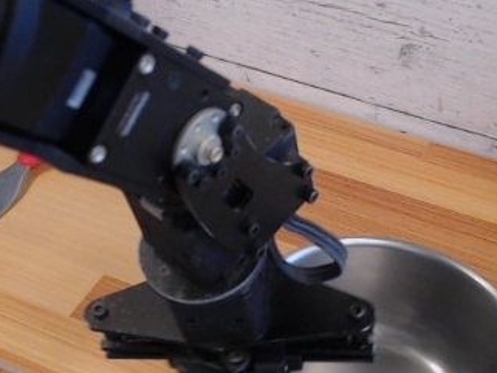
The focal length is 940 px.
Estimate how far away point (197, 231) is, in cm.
25.7
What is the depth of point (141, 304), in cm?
33.5
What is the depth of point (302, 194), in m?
0.28
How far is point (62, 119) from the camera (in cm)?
19.7
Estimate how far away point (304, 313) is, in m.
0.32
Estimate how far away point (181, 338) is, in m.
0.33
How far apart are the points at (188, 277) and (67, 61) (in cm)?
10.7
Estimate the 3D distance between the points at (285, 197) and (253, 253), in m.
0.02
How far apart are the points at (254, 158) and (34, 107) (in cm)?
7.1
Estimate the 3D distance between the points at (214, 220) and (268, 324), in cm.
8.5
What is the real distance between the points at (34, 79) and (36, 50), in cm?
0.6
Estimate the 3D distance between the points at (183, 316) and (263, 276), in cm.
3.1
